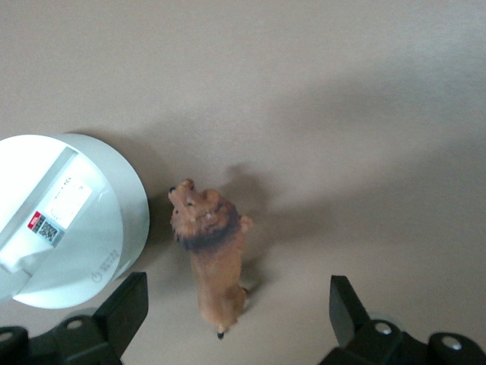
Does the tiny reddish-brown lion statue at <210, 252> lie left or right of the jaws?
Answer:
Left
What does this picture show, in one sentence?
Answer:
It shows a toy lion and a round white object on a plain beige surface, with a black gripper's fingers at the bottom.
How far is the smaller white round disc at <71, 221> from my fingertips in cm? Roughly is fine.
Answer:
Approx. 13 centimeters
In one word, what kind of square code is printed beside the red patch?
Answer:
QR
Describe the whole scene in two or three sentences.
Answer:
A small brown lion figurine with a dark-edged mane lies on a plain beige surface, beside a round white object with a sticker on it. Two black gripper fingers reach in from the bottom corners. Soft shadows stretch across the surface to the right.
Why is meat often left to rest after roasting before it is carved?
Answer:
Resting helps the meat hold on to its juices when it is cut.
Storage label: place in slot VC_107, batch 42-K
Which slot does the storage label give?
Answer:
Slot VC_107
